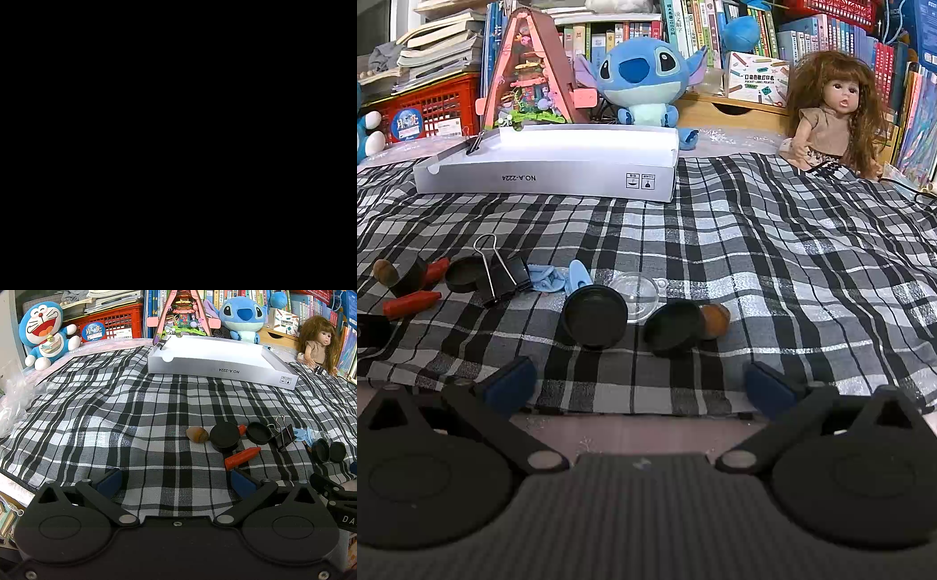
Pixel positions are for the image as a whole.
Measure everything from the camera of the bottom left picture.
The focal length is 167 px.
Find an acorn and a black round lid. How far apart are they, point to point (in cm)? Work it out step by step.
Acorn: at (197, 434), depth: about 17.3 cm
Black round lid: at (224, 436), depth: about 17.1 cm
Offset across the image: about 2.9 cm
Depth offset = 17.3 - 17.1 = 0.2 cm
Distance = sqrt(offset across the image^2 + depth offset^2) = sqrt(2.9^2 + 0.2^2) = 2.9 cm
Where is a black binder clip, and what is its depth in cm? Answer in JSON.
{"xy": [283, 435], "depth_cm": 17.1}
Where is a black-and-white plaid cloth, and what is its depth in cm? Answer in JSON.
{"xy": [111, 423], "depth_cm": 18.7}
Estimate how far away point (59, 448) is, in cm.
16.5
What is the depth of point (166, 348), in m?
0.39
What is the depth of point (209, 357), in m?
0.36
